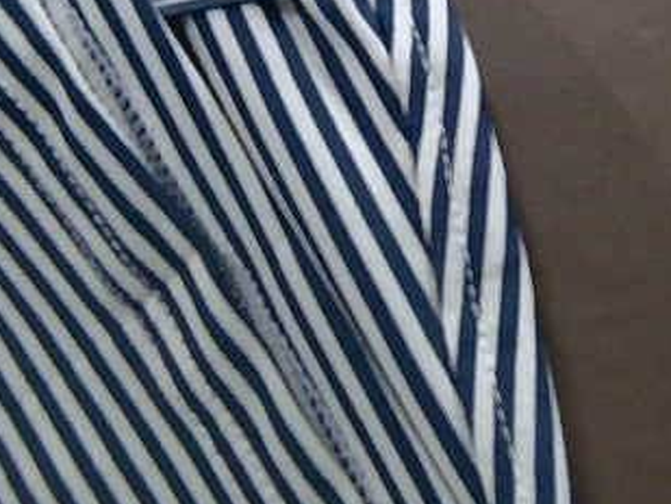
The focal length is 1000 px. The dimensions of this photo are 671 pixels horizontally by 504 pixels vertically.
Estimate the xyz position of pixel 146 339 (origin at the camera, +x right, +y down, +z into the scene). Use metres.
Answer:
(-0.033, 0.015, 0.189)

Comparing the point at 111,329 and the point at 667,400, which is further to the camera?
the point at 111,329

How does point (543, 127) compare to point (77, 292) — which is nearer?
point (543, 127)

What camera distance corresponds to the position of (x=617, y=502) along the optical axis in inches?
6.76

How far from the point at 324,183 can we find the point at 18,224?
2.32 inches

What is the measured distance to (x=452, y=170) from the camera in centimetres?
17.3

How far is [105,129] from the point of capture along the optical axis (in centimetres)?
18.6

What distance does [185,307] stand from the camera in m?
0.19

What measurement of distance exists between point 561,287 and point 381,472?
0.146 feet

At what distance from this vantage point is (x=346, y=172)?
17.4cm

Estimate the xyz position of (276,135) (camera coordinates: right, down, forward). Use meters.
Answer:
(-0.010, -0.020, 0.176)

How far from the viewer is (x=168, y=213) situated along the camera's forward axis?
0.18 meters

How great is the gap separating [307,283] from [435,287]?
22 mm

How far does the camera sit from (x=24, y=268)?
0.20 metres

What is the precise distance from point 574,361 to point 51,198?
9.9 centimetres

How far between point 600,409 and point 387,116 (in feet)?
0.21

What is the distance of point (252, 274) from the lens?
7.17 inches

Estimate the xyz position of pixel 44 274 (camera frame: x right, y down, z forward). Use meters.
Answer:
(-0.052, 0.004, 0.194)

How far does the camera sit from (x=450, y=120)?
0.568 feet

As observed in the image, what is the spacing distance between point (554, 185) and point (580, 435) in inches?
1.71
